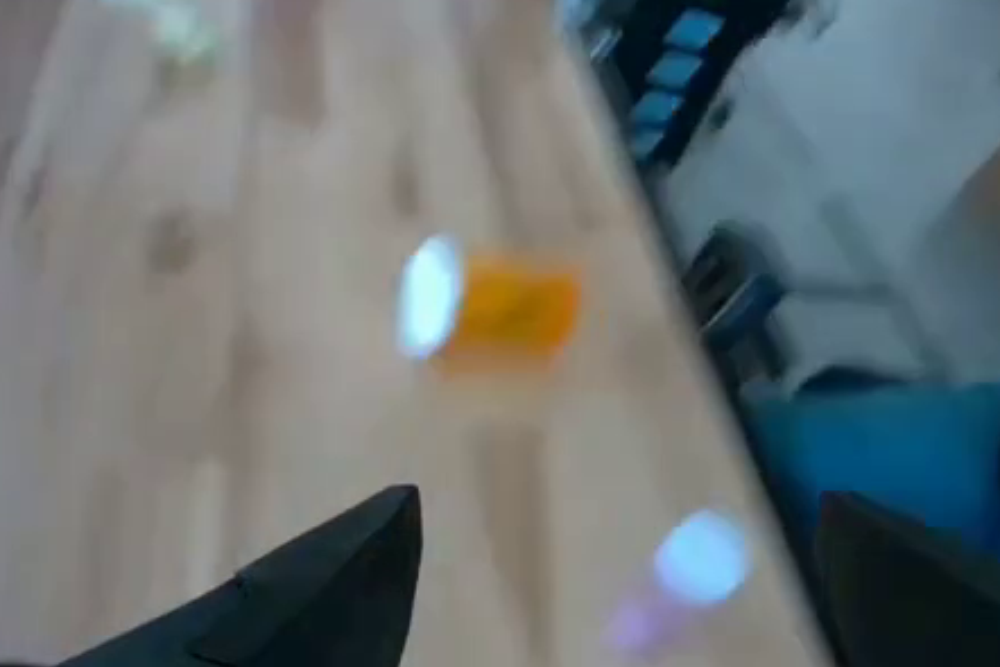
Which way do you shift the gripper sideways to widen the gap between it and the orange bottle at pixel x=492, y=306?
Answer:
right
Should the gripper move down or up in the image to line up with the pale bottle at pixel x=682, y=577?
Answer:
down
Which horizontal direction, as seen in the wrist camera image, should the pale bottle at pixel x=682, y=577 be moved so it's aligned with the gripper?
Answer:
left
